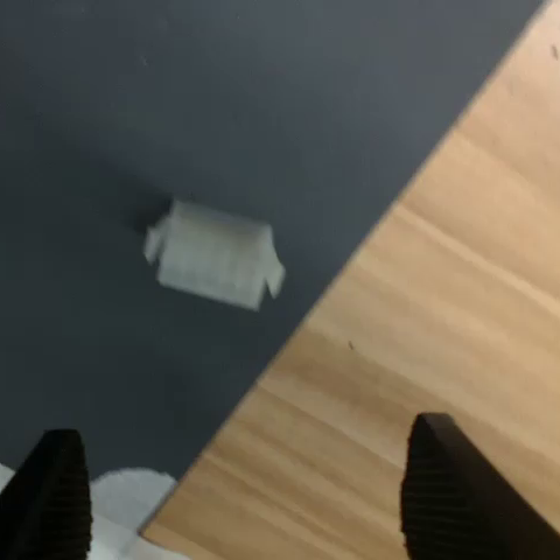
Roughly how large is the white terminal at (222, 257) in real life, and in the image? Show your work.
True size ≈ 3.4 cm
Edges: (146, 236), (285, 274)
Size in the image = √((285 − 146)² + (274 − 236)²) = 144 px
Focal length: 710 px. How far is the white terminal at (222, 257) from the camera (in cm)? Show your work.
Distance = focal length × true size ÷ size in the image = 710 × 3.4 ÷ 144 = 16.8 cm
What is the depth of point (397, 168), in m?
0.171
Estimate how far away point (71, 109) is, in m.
0.167
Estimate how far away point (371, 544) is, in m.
0.220
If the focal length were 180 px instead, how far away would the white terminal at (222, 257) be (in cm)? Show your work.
Distance = focal length × true size ÷ size in the image = 180 × 3.4 ÷ 144 = 4.2 cm
